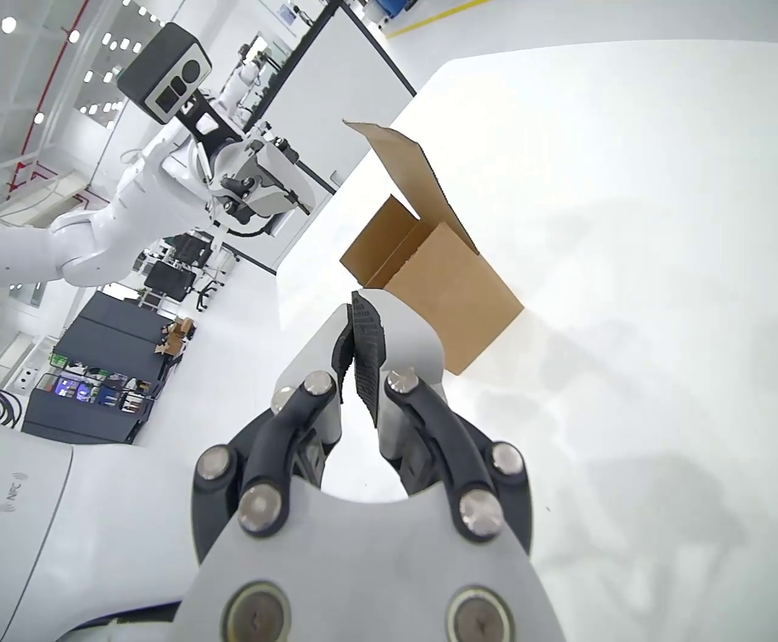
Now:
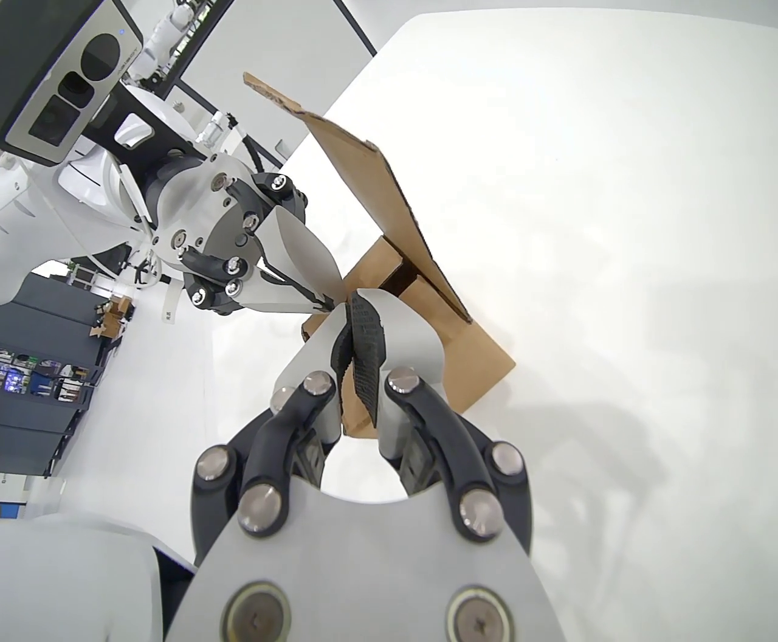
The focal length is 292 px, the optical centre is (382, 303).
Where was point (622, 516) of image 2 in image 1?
[598, 387]
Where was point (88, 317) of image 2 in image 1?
[154, 336]
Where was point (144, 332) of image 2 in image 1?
[203, 351]
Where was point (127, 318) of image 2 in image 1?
[189, 338]
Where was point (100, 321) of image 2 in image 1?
[165, 340]
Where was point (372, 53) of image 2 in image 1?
[412, 94]
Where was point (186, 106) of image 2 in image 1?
hidden
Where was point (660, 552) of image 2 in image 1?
[629, 408]
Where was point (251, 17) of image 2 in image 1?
[314, 73]
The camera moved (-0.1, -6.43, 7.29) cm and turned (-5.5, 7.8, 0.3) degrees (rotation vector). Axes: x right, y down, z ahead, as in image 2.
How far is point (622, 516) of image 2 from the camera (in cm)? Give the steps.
In image 1: (598, 387)
Lens distortion: too large to triangulate
Estimated depth ≈ 12.1 cm
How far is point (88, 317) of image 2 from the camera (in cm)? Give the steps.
In image 1: (154, 336)
Lens distortion: too large to triangulate
Estimated depth ≈ 386.8 cm
